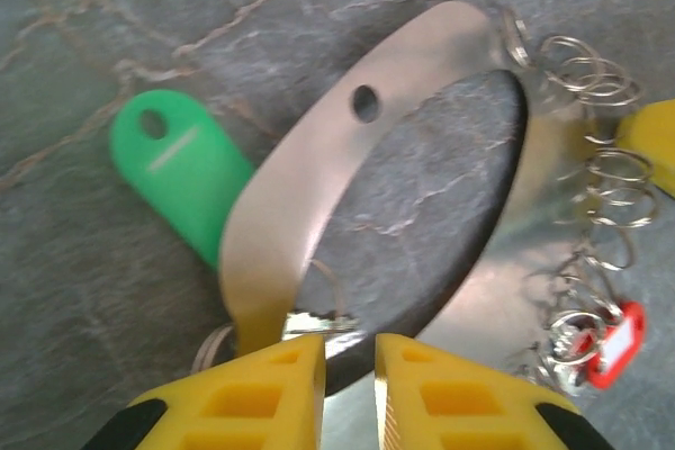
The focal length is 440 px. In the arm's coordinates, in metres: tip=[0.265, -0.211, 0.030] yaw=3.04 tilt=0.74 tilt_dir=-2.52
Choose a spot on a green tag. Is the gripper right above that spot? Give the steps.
Green tag: at (176, 173)
Spot straight below the gripper: (308, 332)
Error right in the image ≈ -0.032 m
Error up in the image ≈ 0.039 m
Image right, in the arm's axes = (cos(yaw), sin(yaw)) = (cos(3.04), sin(3.04)) = (-0.995, 0.101)
Image up, in the arm's axes = (-sin(yaw), cos(yaw)) = (-0.101, -0.995)
Move = error right · image right + error up · image up = -0.032 · (-0.995, 0.101) + 0.039 · (-0.101, -0.995) = (0.028, -0.042) m
Goal = tip + move = (0.265, -0.211) + (0.028, -0.042) = (0.293, -0.253) m
Length of the move = √(0.028² + (-0.042)²) = 0.050 m
Lined up (within 0.02 m)? 0.050 ≥ 0.02, so no
